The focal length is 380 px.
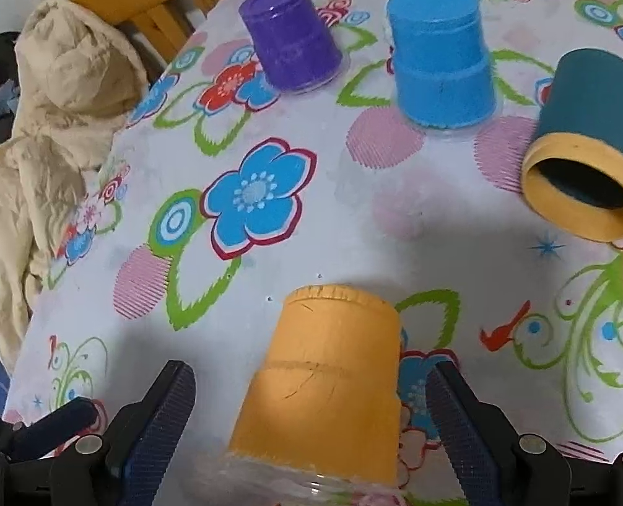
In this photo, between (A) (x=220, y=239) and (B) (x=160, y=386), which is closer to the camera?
(B) (x=160, y=386)

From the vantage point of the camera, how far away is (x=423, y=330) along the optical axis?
177 millimetres

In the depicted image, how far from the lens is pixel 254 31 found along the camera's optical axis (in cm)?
24.7

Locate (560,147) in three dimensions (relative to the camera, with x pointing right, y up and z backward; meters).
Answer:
(0.109, 0.047, -0.137)

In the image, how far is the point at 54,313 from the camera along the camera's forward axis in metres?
0.284

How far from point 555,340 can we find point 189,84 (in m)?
0.396

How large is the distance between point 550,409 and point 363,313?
0.100 m

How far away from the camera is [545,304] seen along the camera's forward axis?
0.523 feet

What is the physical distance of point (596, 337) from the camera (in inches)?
5.60

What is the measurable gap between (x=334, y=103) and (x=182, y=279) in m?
0.168

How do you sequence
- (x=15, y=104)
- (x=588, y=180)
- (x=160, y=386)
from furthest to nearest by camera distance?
(x=15, y=104)
(x=588, y=180)
(x=160, y=386)

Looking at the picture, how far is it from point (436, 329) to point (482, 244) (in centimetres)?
5.1

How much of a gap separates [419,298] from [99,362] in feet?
0.735

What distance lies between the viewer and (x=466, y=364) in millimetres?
162

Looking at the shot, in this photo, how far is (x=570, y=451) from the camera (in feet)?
0.410

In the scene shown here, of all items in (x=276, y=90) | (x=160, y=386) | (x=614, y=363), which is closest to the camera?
(x=160, y=386)

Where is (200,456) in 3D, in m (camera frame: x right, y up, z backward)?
(-0.062, -0.113, -0.185)

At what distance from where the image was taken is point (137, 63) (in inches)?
26.05

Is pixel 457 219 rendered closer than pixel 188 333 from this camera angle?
Yes

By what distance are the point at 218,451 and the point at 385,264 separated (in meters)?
0.137

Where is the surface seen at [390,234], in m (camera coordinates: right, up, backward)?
(0.043, 0.010, -0.206)

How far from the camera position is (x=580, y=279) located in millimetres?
157

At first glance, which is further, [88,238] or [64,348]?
[88,238]
